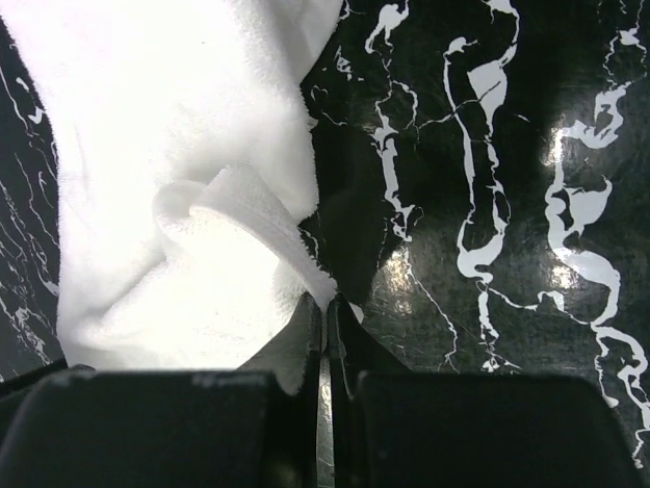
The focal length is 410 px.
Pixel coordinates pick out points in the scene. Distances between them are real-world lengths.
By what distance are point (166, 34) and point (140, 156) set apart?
2.76 inches

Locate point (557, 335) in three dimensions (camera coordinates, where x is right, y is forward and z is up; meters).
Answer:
(0.108, 0.185, -0.042)

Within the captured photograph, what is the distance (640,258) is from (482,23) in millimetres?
112

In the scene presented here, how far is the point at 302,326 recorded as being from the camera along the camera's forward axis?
10.8 cm

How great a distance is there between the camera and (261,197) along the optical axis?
0.16m

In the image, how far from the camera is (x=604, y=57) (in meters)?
0.14

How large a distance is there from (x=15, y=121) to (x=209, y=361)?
0.712ft

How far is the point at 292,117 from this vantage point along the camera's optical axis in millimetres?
181

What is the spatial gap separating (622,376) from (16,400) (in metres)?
0.35

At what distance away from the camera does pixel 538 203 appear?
16.8 cm

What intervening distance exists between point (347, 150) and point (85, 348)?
25.8cm

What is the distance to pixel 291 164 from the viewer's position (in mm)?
188

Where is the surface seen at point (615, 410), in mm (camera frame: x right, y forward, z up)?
(137, 187, -79)

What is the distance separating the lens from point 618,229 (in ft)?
0.52

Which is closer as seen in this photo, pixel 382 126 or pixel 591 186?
pixel 591 186

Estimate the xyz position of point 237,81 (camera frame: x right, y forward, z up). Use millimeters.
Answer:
(-39, 183, 72)

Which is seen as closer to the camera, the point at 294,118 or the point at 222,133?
the point at 294,118

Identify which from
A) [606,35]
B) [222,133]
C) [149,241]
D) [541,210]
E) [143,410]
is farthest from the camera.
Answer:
[149,241]

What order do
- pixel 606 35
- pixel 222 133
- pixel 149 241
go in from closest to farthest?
pixel 606 35 → pixel 222 133 → pixel 149 241

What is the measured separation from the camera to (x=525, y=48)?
15.0 cm

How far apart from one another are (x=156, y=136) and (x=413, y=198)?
0.14m

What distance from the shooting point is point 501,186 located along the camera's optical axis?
6.74 inches

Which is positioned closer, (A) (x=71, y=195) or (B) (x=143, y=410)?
(B) (x=143, y=410)
